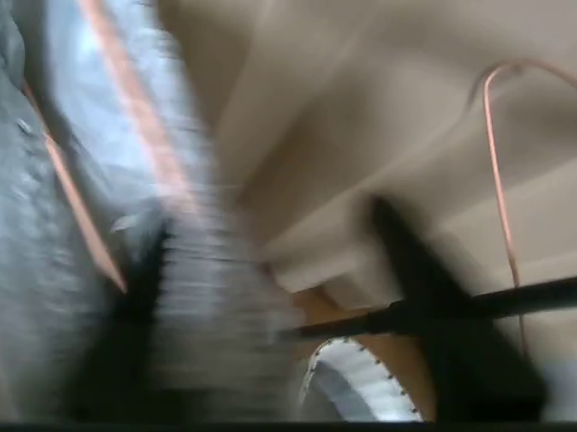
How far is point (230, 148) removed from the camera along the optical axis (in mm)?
682

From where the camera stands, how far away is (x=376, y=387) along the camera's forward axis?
82.9 centimetres

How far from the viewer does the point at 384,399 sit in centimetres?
81.8

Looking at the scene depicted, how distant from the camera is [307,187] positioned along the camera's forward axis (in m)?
0.722

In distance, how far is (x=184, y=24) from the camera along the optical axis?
1.534 feet

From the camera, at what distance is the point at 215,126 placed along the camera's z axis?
64.1 cm
